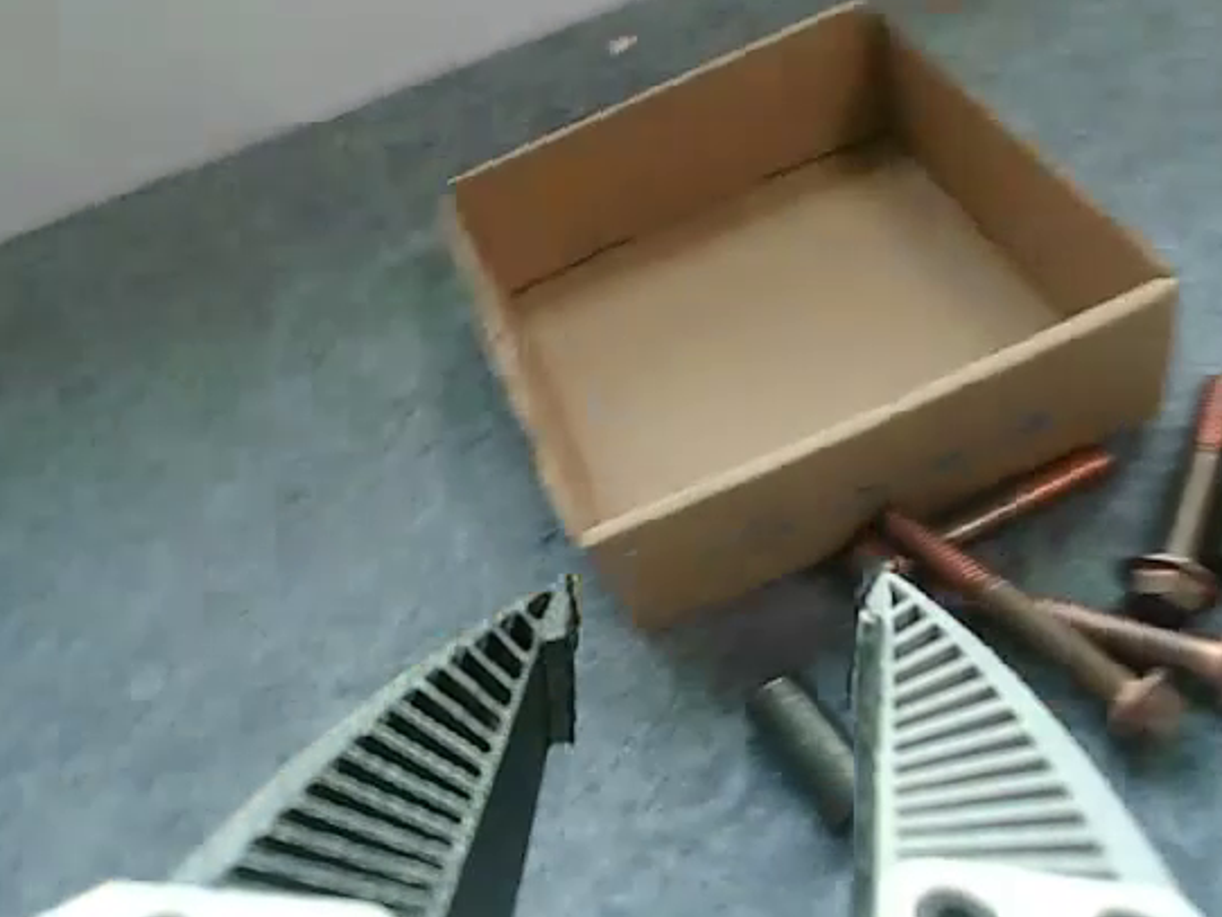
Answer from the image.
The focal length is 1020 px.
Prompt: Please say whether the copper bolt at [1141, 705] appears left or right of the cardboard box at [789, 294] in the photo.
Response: Right

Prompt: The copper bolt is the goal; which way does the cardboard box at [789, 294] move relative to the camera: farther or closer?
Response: Closer

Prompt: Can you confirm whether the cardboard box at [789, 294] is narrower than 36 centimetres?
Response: Yes

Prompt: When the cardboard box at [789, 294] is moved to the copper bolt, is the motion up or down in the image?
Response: Down

